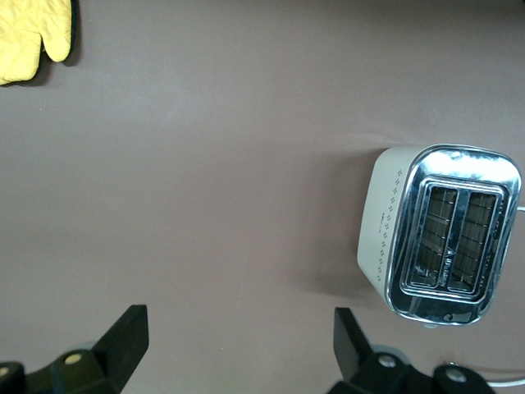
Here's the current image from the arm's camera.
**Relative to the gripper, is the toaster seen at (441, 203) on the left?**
No.

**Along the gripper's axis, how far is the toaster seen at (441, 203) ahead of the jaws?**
28.0 cm.

